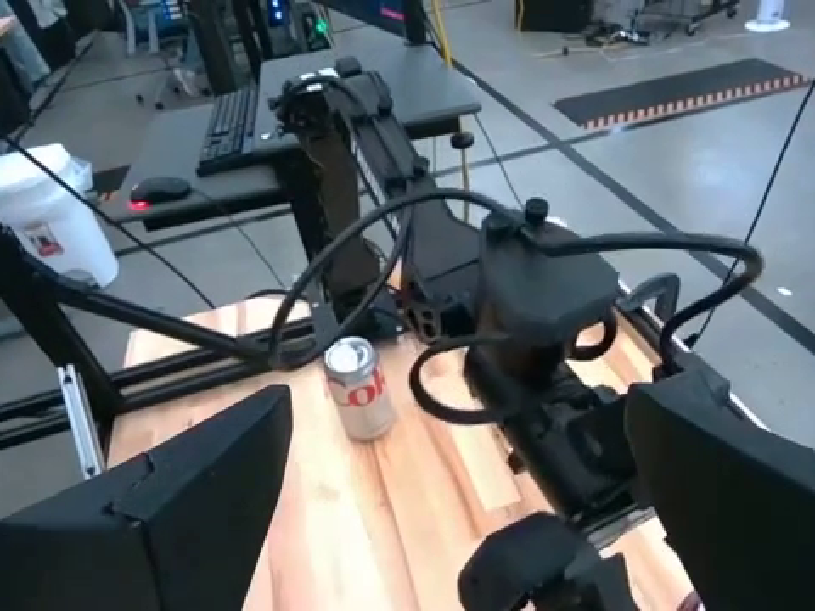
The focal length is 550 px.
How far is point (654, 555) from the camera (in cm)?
52.9
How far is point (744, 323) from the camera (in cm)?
193.2
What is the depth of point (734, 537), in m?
0.076
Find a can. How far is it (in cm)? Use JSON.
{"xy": [352, 358], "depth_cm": 61.2}
